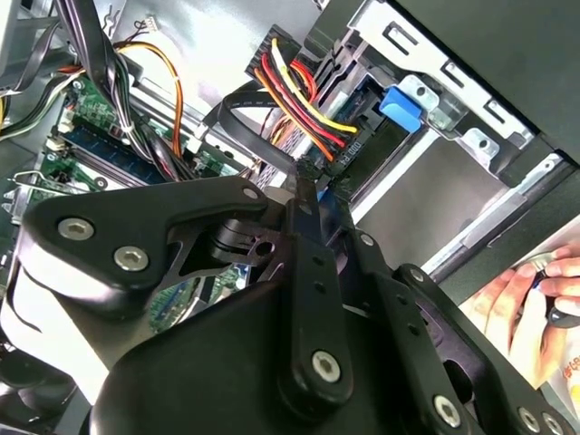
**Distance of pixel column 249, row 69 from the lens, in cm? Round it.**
around 16 cm

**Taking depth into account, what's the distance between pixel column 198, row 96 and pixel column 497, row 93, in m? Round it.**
around 0.23 m

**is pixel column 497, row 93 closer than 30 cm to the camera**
yes

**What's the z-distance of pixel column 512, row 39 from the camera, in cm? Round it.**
around 11 cm

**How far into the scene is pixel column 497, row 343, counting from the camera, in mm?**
around 368 mm

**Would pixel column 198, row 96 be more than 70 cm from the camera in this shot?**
no

